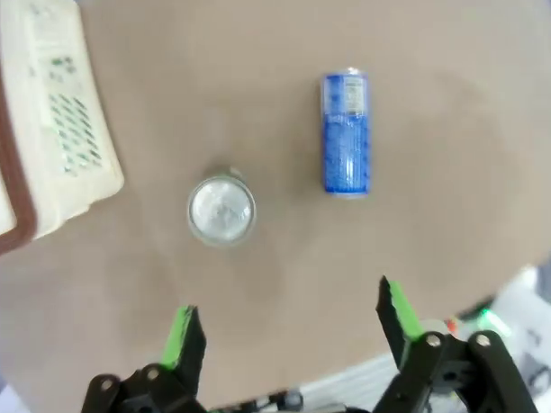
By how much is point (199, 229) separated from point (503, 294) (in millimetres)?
697

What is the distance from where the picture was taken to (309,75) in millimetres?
362

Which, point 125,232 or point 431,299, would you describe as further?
point 431,299

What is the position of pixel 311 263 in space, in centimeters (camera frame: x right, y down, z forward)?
(4.5, 7.1, 40.4)

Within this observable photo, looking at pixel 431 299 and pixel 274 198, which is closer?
pixel 274 198

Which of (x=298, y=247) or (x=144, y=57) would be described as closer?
(x=144, y=57)

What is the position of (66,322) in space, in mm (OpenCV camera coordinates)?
(-294, 161, 373)

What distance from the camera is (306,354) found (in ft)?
1.41

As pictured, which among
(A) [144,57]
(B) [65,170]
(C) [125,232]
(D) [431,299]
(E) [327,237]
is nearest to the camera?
(B) [65,170]

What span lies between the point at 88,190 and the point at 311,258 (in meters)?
0.27

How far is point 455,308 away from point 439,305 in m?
0.04

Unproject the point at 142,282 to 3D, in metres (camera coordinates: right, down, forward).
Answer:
(-0.166, 0.095, 0.379)

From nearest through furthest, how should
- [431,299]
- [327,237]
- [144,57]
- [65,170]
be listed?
[65,170] → [144,57] → [327,237] → [431,299]

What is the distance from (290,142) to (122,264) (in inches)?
9.90

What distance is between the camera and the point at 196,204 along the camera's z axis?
0.793 feet

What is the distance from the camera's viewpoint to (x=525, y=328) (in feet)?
1.66

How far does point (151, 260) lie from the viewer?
0.38 meters

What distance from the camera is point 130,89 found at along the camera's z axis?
335 mm

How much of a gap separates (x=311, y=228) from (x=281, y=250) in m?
0.04

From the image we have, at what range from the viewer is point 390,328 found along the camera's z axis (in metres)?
0.12

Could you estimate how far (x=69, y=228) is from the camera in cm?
35.3

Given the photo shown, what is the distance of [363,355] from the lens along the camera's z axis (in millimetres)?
443

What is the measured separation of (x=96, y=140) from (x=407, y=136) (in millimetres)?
375
